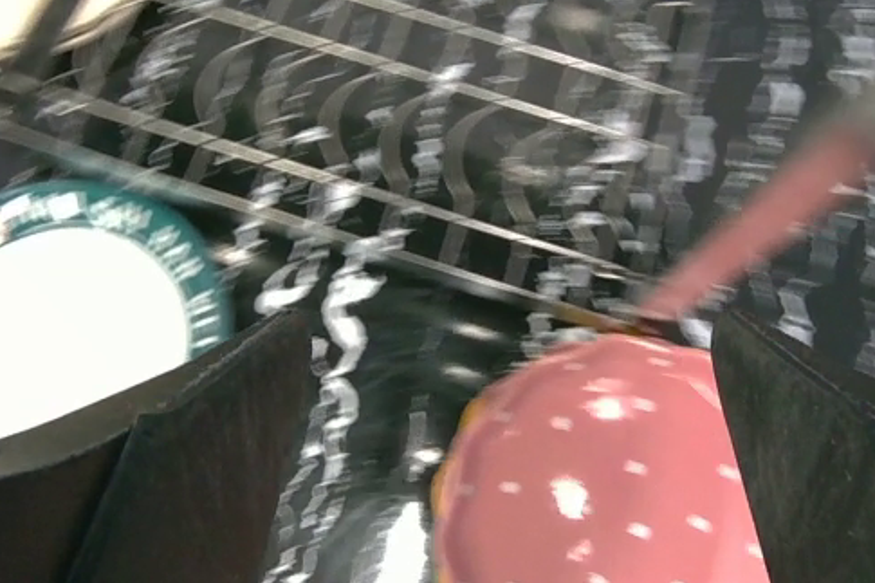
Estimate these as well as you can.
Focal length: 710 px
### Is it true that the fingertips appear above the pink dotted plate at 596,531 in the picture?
yes

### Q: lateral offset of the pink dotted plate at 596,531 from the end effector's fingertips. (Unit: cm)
right 4.3 cm

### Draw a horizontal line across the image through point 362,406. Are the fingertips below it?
no

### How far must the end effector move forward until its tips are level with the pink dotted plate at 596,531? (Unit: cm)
about 3.5 cm

